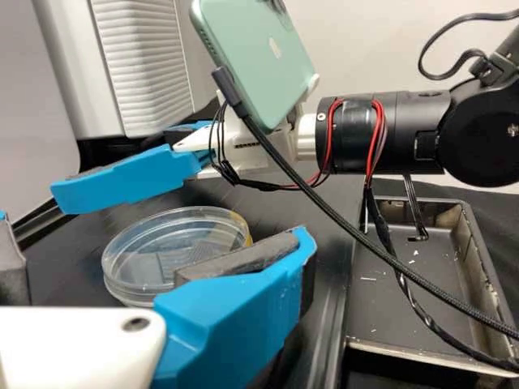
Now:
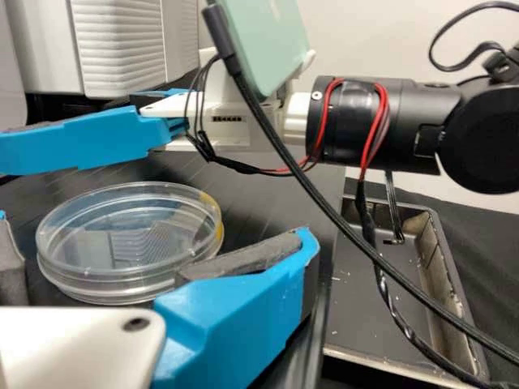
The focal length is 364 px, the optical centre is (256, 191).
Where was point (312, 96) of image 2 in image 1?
[317, 118]
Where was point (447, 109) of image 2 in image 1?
[438, 115]
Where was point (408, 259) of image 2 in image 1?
[442, 254]
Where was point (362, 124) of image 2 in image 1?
[363, 137]
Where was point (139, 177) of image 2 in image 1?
[178, 204]
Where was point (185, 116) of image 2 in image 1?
[210, 148]
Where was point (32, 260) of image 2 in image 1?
[100, 282]
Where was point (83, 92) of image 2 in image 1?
[124, 133]
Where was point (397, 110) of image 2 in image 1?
[394, 121]
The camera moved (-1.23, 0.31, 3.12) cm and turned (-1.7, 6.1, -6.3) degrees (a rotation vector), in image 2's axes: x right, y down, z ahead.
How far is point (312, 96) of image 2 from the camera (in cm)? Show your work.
Same point in image 1: (317, 118)
Lens distortion: small
With the camera's turn undone = (317, 118) rotated by (1.7, -6.1, 6.3) degrees = (286, 113)
Shift in x = 286 - 312 = -26 px
Pixels from centre = 286 - 256 = 30 px
Depth = (focal length * move right - pixels from centre * move ahead) / shift = (364 * (-1.23) - 30 * 3.12) / (-26) = (-447.72 - 93.6) / (-26) = -541.32 / (-26) = 20.8 cm
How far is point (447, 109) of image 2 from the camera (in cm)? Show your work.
Same point in image 1: (438, 115)
Lens distortion: small
With the camera's turn undone = (438, 115) rotated by (1.7, -6.1, 6.3) degrees = (400, 125)
Shift in x = 400 - 447 = -47 px
Pixels from centre = 400 - 256 = 144 px
Depth = (focal length * move right - pixels from centre * move ahead) / shift = (364 * (-1.23) - 144 * 3.12) / (-47) = (-447.72 - 449.28) / (-47) = -897 / (-47) = 19.1 cm
